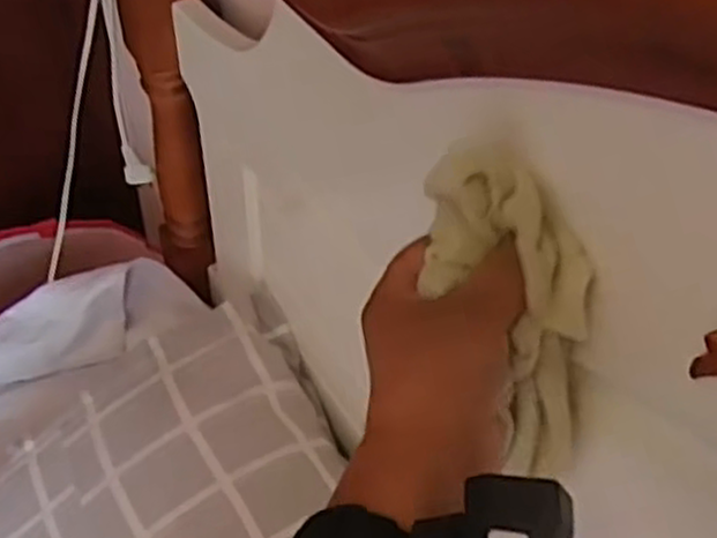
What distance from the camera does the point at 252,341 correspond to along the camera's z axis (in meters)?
0.766

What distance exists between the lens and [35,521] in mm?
699

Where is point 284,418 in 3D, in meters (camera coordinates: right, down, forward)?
(-0.061, 0.123, 0.723)

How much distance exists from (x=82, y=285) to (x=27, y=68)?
0.509 m

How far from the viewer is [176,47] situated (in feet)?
2.543

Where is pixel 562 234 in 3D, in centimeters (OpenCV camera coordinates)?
(8.6, -1.4, 36.9)

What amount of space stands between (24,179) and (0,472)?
71.0cm

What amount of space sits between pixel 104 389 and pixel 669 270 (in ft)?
1.795

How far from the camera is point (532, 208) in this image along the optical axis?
37.2 cm

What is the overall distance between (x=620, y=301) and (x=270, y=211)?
1.359 ft

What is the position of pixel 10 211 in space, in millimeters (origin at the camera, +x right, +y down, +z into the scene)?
(-544, -89, 1364)

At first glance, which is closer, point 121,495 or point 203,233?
point 121,495

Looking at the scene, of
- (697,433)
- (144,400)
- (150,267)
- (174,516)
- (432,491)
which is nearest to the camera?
(432,491)

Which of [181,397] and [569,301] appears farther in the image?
[181,397]

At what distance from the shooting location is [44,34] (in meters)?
1.244

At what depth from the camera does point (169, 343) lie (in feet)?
2.562

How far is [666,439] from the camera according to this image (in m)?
0.371

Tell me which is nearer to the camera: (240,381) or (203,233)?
(240,381)

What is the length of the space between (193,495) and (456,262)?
0.375 meters

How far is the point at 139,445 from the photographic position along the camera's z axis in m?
0.707

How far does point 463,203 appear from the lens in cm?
38.1

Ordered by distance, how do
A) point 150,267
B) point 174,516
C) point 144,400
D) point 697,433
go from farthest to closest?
1. point 150,267
2. point 144,400
3. point 174,516
4. point 697,433

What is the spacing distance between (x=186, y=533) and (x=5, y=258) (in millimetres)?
704
